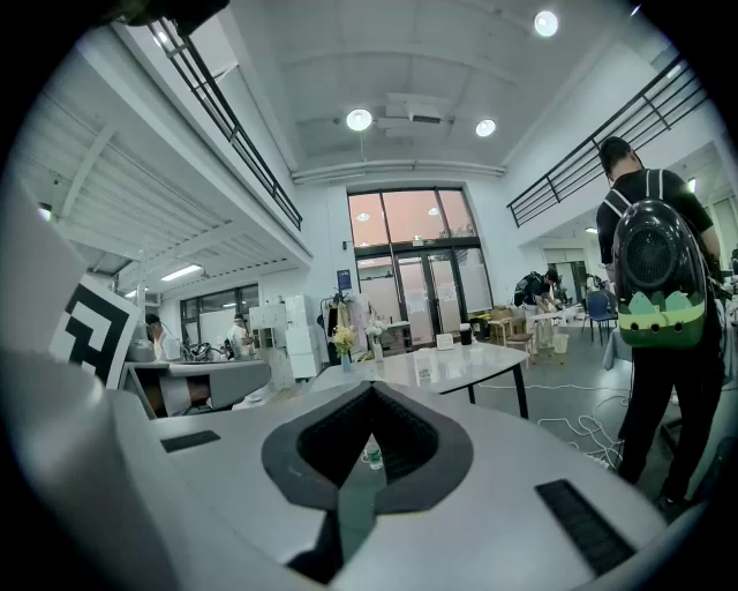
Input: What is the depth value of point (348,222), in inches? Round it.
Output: About 161 inches
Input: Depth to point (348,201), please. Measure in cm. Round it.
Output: About 440 centimetres
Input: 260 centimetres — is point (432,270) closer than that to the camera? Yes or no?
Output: No
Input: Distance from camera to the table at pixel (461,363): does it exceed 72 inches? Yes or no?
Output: No
